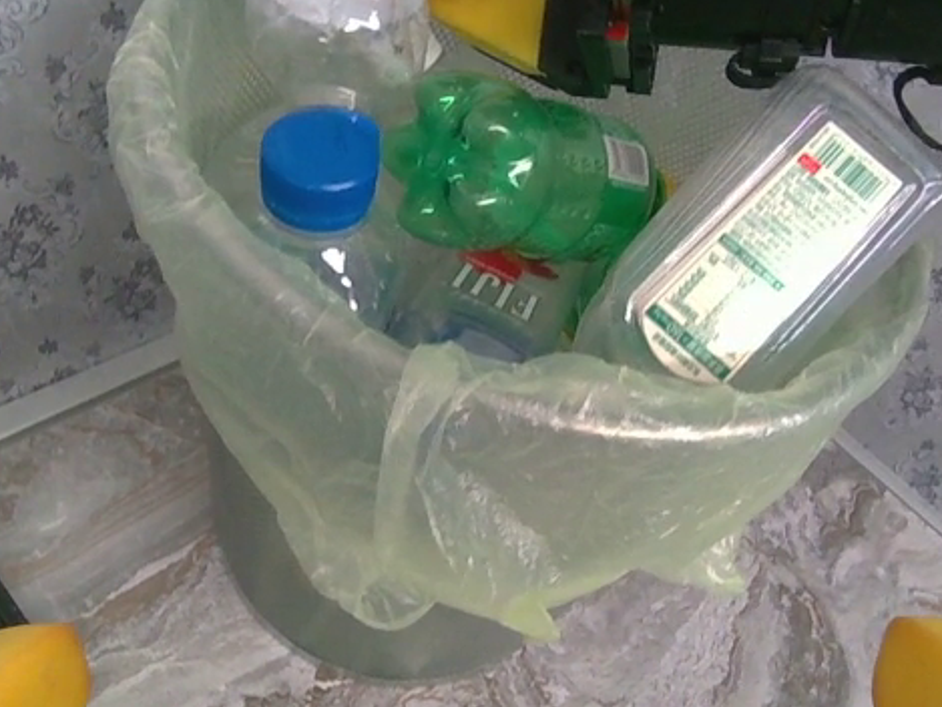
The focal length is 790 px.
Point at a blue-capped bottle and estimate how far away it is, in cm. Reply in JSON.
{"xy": [320, 153], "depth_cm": 21.8}
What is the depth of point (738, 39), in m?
0.23
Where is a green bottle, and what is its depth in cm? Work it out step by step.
Pixel: (503, 167)
Opposite edges: (505, 248), (537, 99)
Size in the image = √((537 - 505)² + (248 - 99)²) = 152 px
Real size ≈ 5.3 cm
Distance = focal length · real size / size in the image = 790 · 5.3 / 152 = 27.5 cm
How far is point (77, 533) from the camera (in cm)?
41.7
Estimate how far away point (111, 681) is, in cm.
37.7
